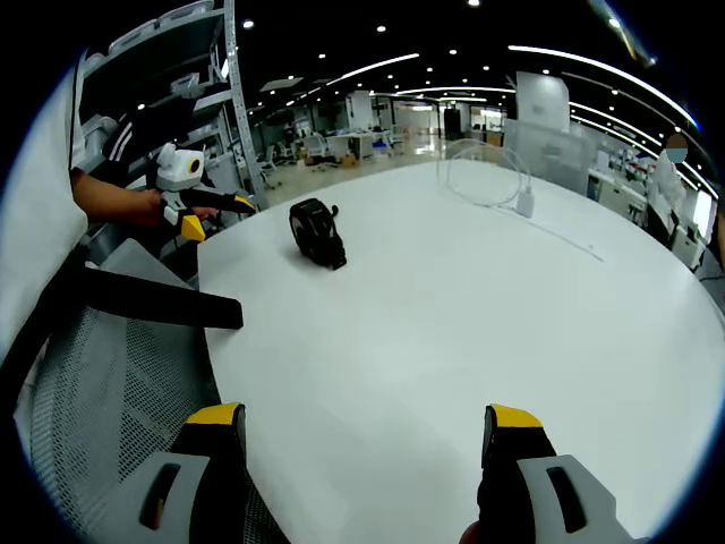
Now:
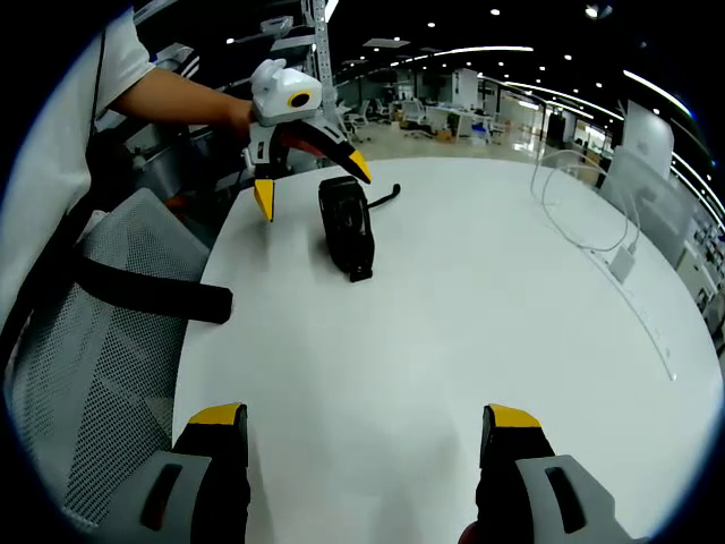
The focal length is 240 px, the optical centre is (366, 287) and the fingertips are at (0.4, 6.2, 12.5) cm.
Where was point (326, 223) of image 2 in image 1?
[299, 237]
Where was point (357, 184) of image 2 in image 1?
[318, 202]
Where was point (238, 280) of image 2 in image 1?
[242, 292]
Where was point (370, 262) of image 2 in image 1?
[343, 253]
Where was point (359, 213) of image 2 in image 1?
[328, 220]
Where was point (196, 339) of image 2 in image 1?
[220, 348]
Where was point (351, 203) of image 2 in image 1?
[321, 213]
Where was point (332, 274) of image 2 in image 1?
[317, 270]
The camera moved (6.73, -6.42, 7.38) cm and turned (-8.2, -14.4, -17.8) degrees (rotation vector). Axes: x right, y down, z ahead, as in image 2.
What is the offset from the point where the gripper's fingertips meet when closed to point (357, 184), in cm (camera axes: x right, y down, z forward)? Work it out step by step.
In image 1: (318, 202)
Lens distortion: small
Without the rotation = (318, 202) rotated by (8.2, 14.4, 17.8) degrees = (412, 160)
Shift in x = 412 - 357 = 55 px
Pixels from centre = 412 - 366 = 46 px
Depth = (focal length · move right - pixels from centre · move ahead) / shift = (240 · 6.73 - 46 · 7.38) / 55 = (1615.2 - 339.48) / 55 = 1275.72 / 55 = 23.2 cm
Right of the camera ≈ -1.0 cm
Down from the camera ≈ -10.8 cm
Offset = (right, down, depth) - fingertips = (-1.0, -10.8, 23.2) - (0.4, 6.2, 12.5) = (-1.4, -17.0, 10.7) cm
Between the fingers? no
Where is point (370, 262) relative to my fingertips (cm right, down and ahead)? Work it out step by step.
In image 1: (343, 253)
Lens distortion: small
Without the rotation = (343, 253) rotated by (8.2, 14.4, 17.8) degrees = (421, 221)
Shift in x = 421 - 370 = 51 px
Pixels from centre = 421 - 366 = 55 px
Depth = (focal length · move right - pixels from centre · move ahead) / shift = (240 · 6.73 - 55 · 7.38) / 51 = (1615.2 - 405.9) / 51 = 1209.3 / 51 = 23.7 cm
Right of the camera = (x - centre x) · depth / focal length = (370 - 366) · 23.7 / 240 = 0.4 cm
Down from the camera = (y - centre y) · depth / focal length = (262 - 287) · 23.7 / 240 = -2.5 cm
Offset = (right, down, depth) - fingertips = (0.4, -2.5, 23.7) - (0.4, 6.2, 12.5) = (0.0, -8.7, 11.2) cm
Between the fingers? no
